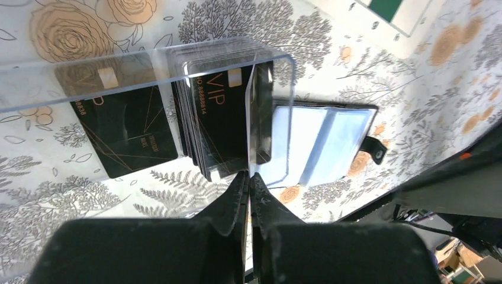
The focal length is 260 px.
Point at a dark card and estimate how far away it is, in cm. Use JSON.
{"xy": [122, 118], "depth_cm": 17.6}
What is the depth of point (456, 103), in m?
0.375
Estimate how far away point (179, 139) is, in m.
0.208
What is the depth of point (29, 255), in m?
0.205
